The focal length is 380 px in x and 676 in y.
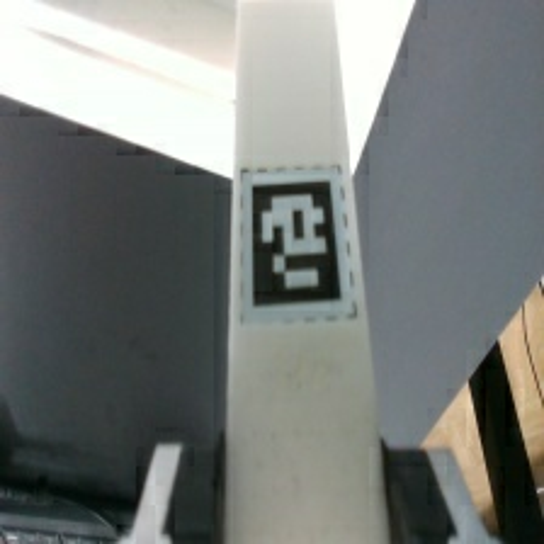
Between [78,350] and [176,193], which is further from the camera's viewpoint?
[78,350]

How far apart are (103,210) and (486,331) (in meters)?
0.27

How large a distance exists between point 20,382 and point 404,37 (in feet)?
1.04

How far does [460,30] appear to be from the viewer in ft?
0.59

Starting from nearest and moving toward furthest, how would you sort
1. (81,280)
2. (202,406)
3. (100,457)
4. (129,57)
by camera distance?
(129,57) → (81,280) → (202,406) → (100,457)

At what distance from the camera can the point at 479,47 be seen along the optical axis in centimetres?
18.4

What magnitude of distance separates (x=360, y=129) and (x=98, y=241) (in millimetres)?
166

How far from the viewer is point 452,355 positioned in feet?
1.00

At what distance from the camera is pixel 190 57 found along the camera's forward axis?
151mm

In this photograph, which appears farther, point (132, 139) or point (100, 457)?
point (100, 457)

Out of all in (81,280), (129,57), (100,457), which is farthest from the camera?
(100,457)

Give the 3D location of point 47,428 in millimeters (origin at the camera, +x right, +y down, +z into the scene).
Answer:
(-206, 81, 346)

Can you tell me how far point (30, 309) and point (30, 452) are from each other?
0.14 metres

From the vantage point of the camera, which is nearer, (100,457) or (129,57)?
(129,57)

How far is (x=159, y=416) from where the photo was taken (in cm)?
33.8

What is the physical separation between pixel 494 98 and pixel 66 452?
0.38 metres

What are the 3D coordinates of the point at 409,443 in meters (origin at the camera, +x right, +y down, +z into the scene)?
(0.128, 0.095, 0.371)

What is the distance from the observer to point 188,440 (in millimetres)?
360

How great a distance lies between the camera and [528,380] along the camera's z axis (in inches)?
66.26

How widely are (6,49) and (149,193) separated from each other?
0.273 feet

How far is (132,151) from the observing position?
20.8 centimetres

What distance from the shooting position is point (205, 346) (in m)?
0.29

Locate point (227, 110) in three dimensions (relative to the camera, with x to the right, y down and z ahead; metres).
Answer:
(-0.021, -0.037, 0.162)
